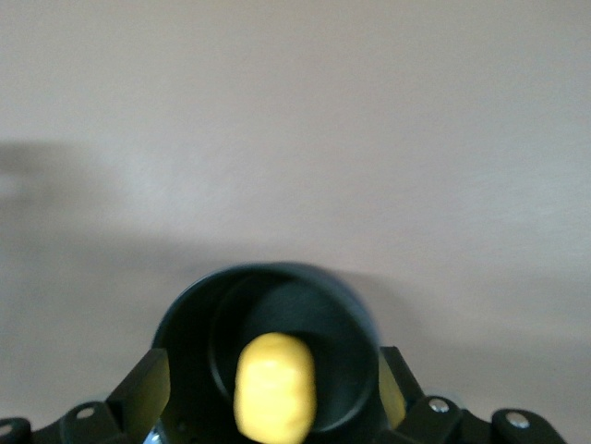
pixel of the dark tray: Not found.
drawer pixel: Can't see any drawer.
